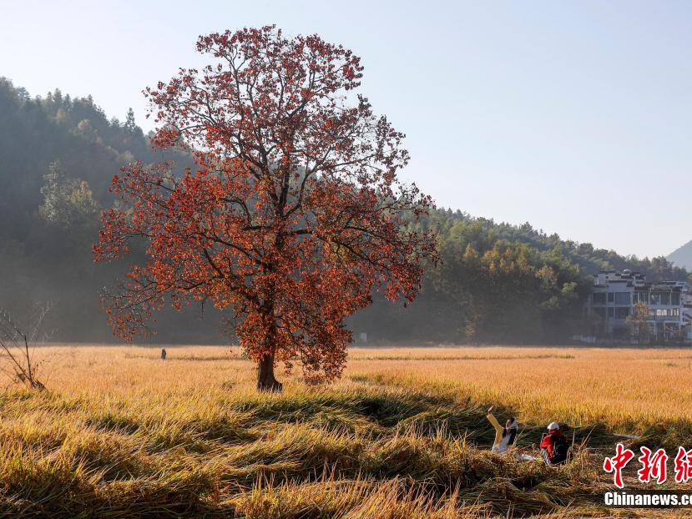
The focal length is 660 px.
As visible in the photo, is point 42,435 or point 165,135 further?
point 165,135

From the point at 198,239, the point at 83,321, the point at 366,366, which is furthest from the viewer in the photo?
the point at 83,321

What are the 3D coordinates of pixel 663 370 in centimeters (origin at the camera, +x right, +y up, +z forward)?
(1870, -657, 3881)

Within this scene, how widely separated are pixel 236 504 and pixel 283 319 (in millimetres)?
10909

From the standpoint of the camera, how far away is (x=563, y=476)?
9228 mm

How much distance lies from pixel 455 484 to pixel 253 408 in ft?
17.5

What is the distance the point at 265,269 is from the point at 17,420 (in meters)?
9.39

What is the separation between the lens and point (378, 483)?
7.76m

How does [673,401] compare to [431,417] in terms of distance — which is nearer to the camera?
[431,417]

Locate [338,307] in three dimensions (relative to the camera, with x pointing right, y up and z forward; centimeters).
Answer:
(-21, -132, 1835)

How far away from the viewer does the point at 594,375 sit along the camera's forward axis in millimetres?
32099

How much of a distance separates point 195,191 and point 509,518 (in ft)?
37.7

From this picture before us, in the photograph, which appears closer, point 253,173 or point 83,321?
point 253,173

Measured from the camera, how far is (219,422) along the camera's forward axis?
1049 centimetres

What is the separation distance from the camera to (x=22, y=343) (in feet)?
193

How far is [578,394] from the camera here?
22.4 metres

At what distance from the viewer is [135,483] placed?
632 centimetres

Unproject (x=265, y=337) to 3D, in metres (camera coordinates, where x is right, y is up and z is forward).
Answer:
(-2.10, -2.05, 17.47)

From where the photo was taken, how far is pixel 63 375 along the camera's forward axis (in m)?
25.2

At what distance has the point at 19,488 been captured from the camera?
587 centimetres

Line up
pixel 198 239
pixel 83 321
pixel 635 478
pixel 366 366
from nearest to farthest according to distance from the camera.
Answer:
pixel 635 478, pixel 198 239, pixel 366 366, pixel 83 321

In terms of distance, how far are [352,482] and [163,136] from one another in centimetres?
1356

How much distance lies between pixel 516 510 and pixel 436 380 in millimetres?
16842
